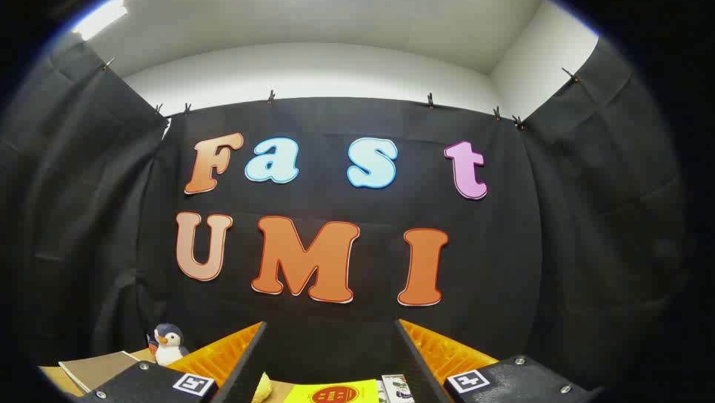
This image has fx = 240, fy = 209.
[request] What distance is pixel (396, 153) from the camera at? Give it in centimetres.
[reply] That's 98.9 centimeters.
[request] Is it pixel (343, 213) or the yellow book seen at (330, 398) that's closer to the camera?
[reply] It's the yellow book seen at (330, 398).
[request] What distance separates the penguin plush seen at (169, 344) from the camera? Give it in centimetres.
[reply] Close to 46.3 centimeters.
[request] Of pixel (274, 52) and pixel (187, 303), which lies nearer to the camera?
[reply] The closer one is pixel (187, 303).
[request] What is the Euclidean distance between the yellow book seen at (330, 398) and the penguin plush seen at (169, 344)? Give it in centimetres.
[reply] Close to 54.6 centimeters.
[request] Estimate depth: pixel (413, 253). Give it in centimetres.
[reply] I'd estimate 83.8 centimeters.
[request] Can you tell how far pixel (481, 319) is from the camera? Give it in centimetres.
[reply] Maybe 73.3 centimeters.
[request] I'd like the distance from the camera to pixel (258, 248). Give it in centimetres.
[reply] Depth: 84.8 centimeters.
